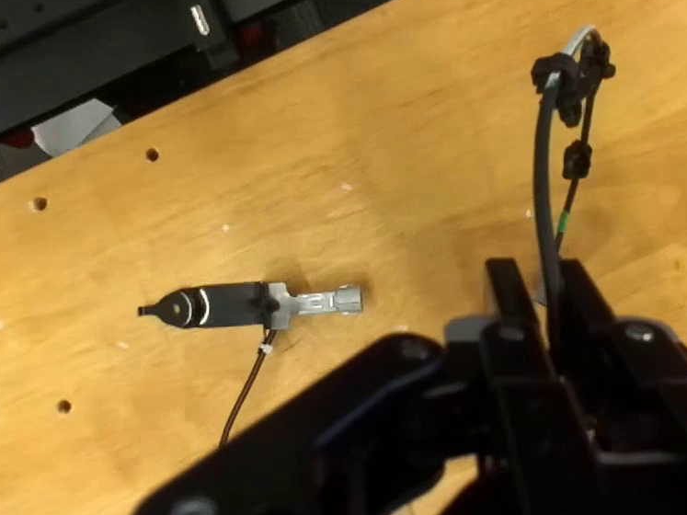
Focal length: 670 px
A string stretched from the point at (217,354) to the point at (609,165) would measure 28.8 cm.
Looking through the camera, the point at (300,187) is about 45.6 cm away.
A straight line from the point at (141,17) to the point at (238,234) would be 16.0 cm long.
